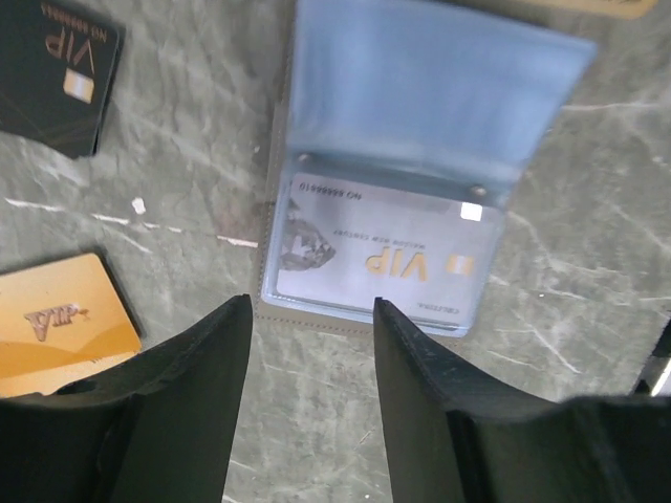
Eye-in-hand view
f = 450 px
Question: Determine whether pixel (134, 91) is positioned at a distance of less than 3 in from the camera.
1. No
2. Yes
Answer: 1

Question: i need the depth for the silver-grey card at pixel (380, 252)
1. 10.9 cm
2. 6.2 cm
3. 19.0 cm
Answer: 3

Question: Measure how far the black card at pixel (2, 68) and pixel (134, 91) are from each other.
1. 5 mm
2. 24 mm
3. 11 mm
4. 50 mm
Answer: 4

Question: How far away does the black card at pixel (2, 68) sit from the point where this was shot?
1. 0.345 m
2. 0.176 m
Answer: 2

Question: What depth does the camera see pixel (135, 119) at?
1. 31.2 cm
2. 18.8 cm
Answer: 2

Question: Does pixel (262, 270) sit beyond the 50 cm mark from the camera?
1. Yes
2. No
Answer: 2

